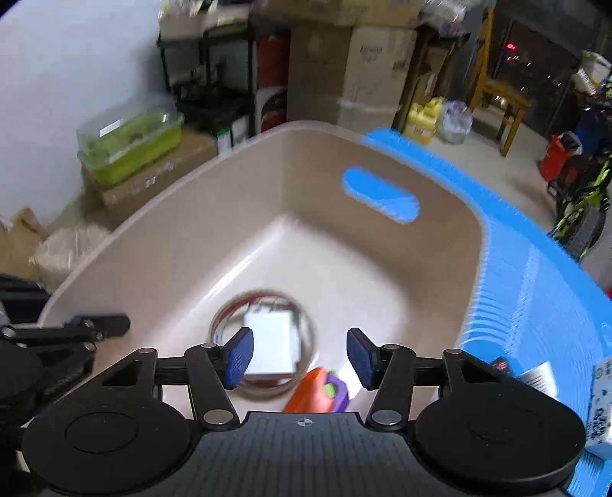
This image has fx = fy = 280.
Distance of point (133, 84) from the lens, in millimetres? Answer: 757 millimetres
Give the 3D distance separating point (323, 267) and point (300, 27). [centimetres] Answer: 84.6 centimetres
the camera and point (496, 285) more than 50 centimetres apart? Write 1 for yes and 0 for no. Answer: 0
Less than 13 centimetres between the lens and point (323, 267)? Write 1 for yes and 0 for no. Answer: 0
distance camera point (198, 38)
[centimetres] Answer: 56.1 centimetres
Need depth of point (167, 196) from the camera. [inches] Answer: 6.9 inches
